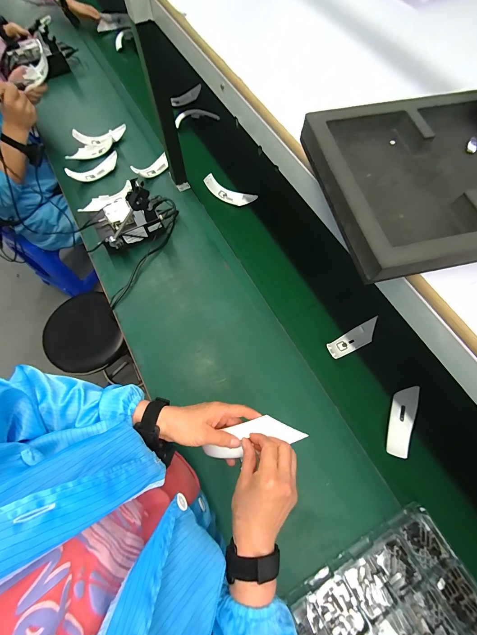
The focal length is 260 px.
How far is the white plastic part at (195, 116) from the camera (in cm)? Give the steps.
Opposite edges: (175, 125), (219, 116)
Physical span ≈ 17.5 cm
Span in the image = √((219 − 175)² + (125 − 116)²) = 45 px
Depth = focal length × physical span ÷ span in the image = 260 × 17.5 ÷ 45 = 101.1 cm
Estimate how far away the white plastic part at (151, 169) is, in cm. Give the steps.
Opposite edges: (134, 173), (167, 159)
Physical span ≈ 12.4 cm
Span in the image = √((167 − 134)² + (173 − 159)²) = 36 px
Depth = focal length × physical span ÷ span in the image = 260 × 12.4 ÷ 36 = 89.6 cm
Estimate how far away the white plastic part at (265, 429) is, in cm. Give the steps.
Opposite edges: (203, 451), (292, 427)
Physical span ≈ 14.0 cm
Span in the image = √((292 − 203)² + (451 − 427)²) = 92 px
Depth = focal length × physical span ÷ span in the image = 260 × 14.0 ÷ 92 = 39.6 cm
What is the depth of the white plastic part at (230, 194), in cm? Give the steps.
Opposite edges: (203, 179), (251, 203)
Physical span ≈ 18.1 cm
Span in the image = √((251 − 203)² + (203 − 179)²) = 54 px
Depth = focal length × physical span ÷ span in the image = 260 × 18.1 ÷ 54 = 87.1 cm
